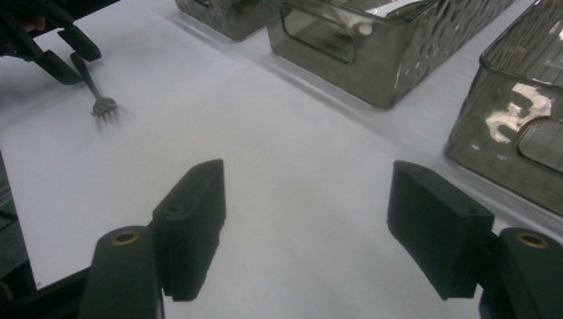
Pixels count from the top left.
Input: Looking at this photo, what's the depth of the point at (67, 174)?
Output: Approximately 25.1 cm.
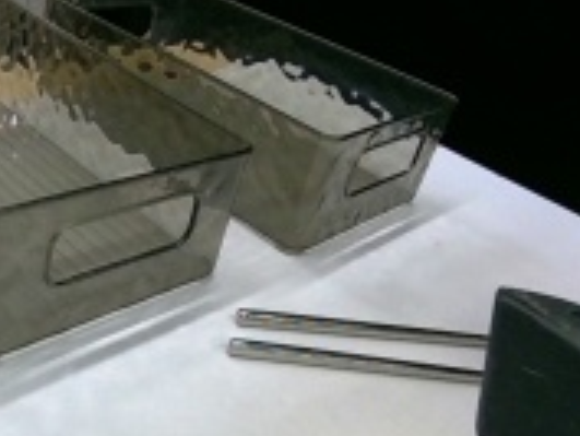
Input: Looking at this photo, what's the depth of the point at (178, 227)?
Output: Approximately 38.7 cm.
